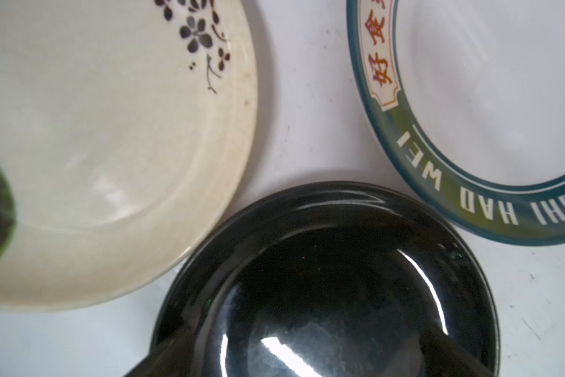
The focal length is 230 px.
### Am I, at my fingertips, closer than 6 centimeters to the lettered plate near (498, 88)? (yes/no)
no

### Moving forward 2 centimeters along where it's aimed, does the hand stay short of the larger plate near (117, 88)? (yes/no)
yes

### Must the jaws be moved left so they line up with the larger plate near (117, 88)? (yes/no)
yes

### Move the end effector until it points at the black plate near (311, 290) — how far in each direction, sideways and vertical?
right 0.3 centimeters; up 0.8 centimeters

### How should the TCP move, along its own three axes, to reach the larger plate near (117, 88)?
left 7.3 centimeters; up 8.4 centimeters; forward 4.0 centimeters

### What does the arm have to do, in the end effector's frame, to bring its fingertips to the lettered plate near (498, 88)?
right 9.5 centimeters; up 8.3 centimeters; forward 6.2 centimeters

